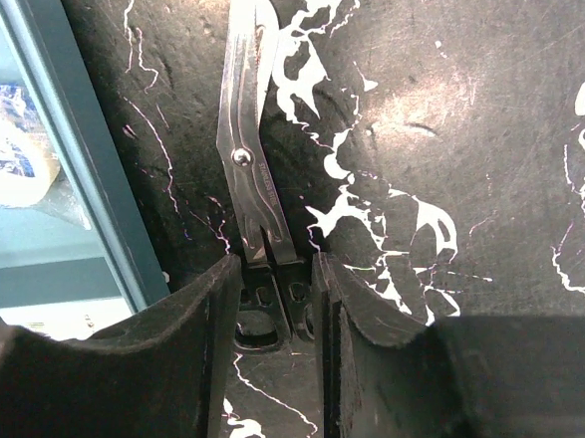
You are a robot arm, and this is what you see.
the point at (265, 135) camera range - 12.6 centimeters
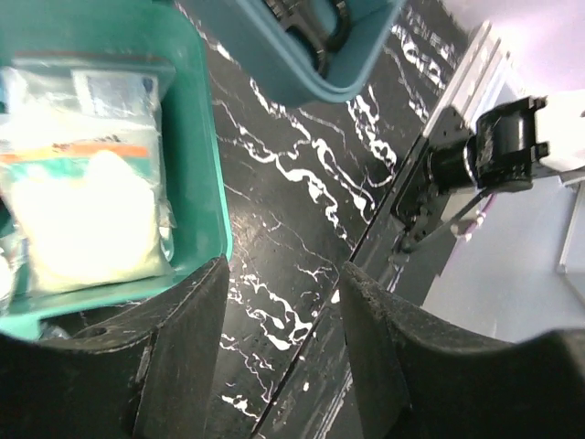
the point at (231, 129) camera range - 34.2 centimeters
